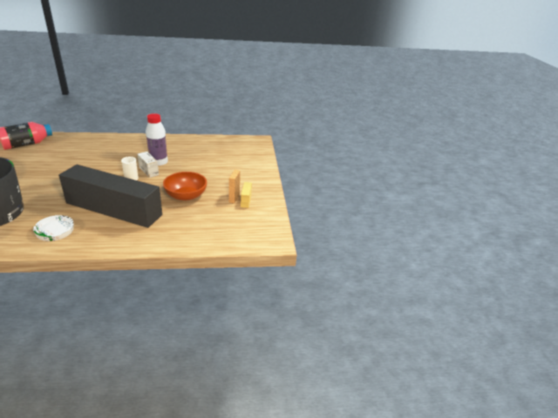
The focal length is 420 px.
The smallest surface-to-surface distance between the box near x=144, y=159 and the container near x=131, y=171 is 20 millimeters.
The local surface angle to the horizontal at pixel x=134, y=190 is 1°.
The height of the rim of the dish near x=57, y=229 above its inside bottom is 9 millimeters.
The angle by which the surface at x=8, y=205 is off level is 86°.
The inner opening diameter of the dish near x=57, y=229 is 60 millimeters.
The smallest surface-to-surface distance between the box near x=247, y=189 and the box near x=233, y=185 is 9 millimeters.
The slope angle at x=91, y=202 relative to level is 90°.
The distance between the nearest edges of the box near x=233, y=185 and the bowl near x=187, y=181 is 52 millimeters.
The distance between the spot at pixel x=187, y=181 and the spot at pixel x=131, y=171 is 128 millimeters.
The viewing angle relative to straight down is 56°.
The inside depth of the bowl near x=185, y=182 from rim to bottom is 28 millimeters.
